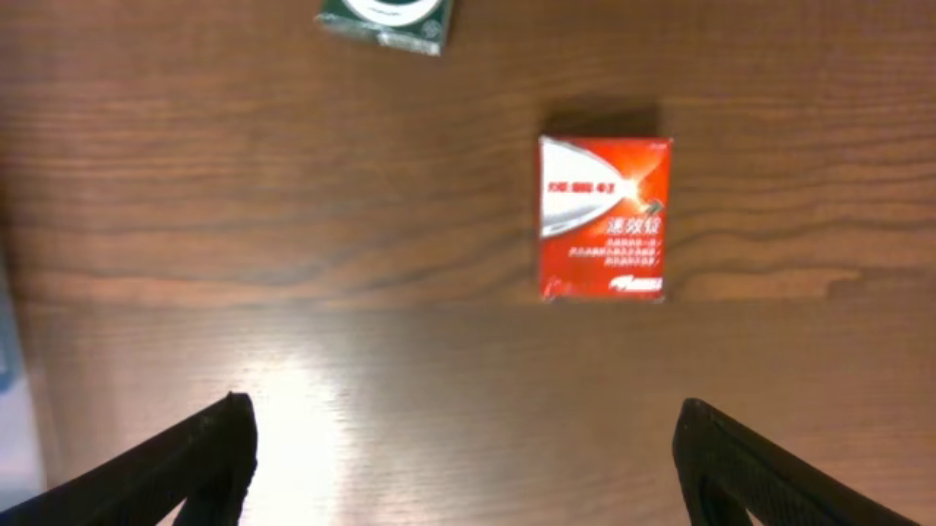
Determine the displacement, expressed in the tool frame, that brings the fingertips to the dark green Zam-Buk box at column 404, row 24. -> left: 31 millimeters, up: 81 millimeters and forward: 194 millimeters
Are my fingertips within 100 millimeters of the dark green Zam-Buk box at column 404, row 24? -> no
